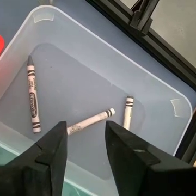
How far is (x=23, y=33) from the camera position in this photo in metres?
0.148

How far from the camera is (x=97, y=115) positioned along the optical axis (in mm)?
223

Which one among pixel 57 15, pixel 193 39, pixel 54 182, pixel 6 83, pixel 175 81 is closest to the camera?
pixel 54 182

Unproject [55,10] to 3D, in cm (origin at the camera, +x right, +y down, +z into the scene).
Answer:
(-3.7, -7.7, 15.1)

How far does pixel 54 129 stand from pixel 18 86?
0.134 metres

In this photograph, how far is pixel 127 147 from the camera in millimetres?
79

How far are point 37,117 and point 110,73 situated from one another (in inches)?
3.93

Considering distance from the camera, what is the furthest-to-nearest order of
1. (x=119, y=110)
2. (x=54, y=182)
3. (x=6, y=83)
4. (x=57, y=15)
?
(x=119, y=110)
(x=6, y=83)
(x=57, y=15)
(x=54, y=182)

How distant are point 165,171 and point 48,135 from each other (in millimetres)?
47

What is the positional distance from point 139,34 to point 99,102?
3.88 inches

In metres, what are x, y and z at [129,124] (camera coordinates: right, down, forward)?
(0.038, 0.033, 0.230)

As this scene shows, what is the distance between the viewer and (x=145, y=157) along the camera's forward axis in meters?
0.067

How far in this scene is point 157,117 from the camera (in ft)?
0.751

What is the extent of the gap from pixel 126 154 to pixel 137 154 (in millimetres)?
10

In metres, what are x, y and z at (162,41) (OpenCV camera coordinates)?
(0.080, -0.071, 0.237)

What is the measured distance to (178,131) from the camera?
0.636 ft

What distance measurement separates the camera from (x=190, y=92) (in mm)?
264

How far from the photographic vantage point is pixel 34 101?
7.56 inches

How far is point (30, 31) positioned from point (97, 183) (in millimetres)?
181

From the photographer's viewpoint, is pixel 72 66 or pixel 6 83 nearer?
pixel 6 83

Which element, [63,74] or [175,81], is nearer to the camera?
[63,74]

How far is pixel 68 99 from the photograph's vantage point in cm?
21.2

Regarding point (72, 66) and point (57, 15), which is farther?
point (72, 66)
